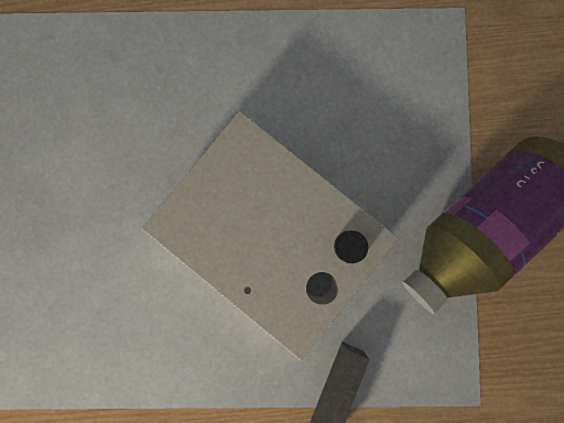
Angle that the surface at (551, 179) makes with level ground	15°
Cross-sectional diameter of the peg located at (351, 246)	0.02 m
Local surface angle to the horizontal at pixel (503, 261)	19°
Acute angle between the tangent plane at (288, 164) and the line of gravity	90°
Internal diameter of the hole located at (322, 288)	0.02 m
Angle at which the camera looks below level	86°
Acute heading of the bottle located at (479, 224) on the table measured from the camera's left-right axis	42°
